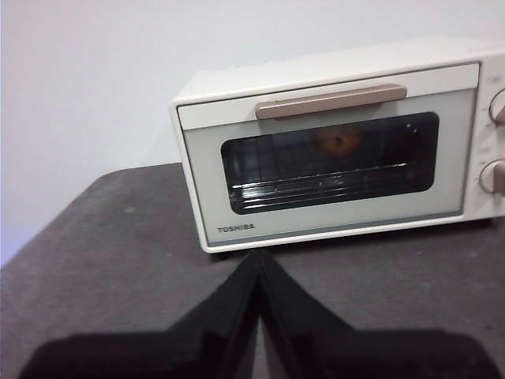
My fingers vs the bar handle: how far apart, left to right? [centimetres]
right 6.4

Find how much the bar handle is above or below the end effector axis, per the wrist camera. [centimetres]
up 3.3

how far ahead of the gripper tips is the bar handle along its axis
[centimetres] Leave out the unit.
22.5

